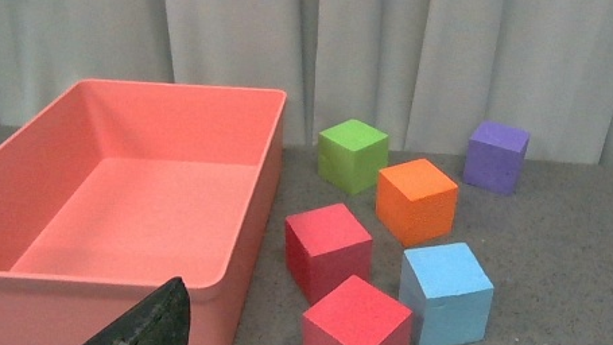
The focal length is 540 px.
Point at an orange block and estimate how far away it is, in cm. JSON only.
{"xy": [416, 200], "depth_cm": 52.9}
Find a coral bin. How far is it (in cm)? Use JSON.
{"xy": [247, 213], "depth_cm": 43.3}
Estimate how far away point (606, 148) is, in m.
0.73
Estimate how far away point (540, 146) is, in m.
0.72
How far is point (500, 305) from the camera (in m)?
0.50
